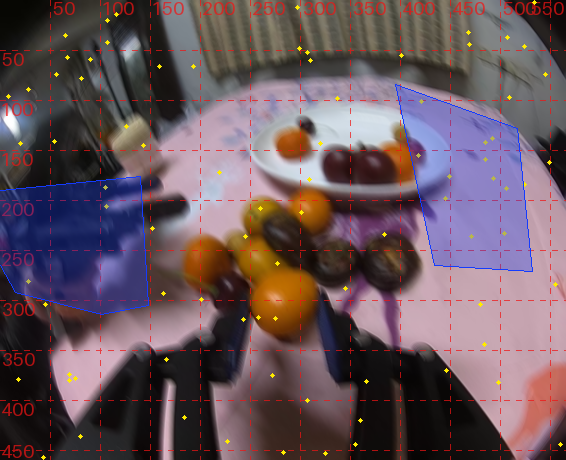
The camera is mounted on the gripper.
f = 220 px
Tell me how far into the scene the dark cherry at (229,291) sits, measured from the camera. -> around 0.143 metres
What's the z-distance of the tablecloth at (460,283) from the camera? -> around 0.126 metres
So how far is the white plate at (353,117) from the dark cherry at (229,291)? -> around 0.331 metres
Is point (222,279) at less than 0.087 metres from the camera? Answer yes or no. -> no
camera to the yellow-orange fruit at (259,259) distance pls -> around 0.145 metres
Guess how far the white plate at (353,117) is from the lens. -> around 0.309 metres
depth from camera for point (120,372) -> around 0.049 metres
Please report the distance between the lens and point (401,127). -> around 0.244 metres
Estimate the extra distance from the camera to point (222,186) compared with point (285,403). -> around 0.164 metres
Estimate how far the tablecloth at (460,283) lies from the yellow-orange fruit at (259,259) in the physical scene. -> around 0.155 metres
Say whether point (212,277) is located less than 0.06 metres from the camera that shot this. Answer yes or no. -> no
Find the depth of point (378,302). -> around 0.139 metres
